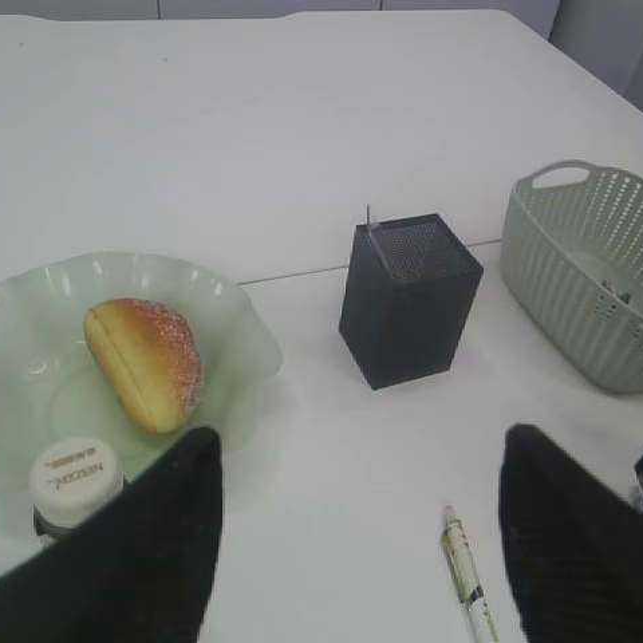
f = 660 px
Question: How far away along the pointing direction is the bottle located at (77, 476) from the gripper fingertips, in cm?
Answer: 10.7

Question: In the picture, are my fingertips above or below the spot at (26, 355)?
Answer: below

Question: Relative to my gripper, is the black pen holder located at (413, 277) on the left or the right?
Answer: right

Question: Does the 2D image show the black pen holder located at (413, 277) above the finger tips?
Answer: yes

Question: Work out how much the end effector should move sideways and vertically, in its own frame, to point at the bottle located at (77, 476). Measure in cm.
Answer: left by 10.6 and down by 7.9

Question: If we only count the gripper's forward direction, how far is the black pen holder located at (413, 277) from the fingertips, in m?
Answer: 0.321

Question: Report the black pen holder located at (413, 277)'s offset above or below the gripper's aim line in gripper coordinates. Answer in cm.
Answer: down by 7.5

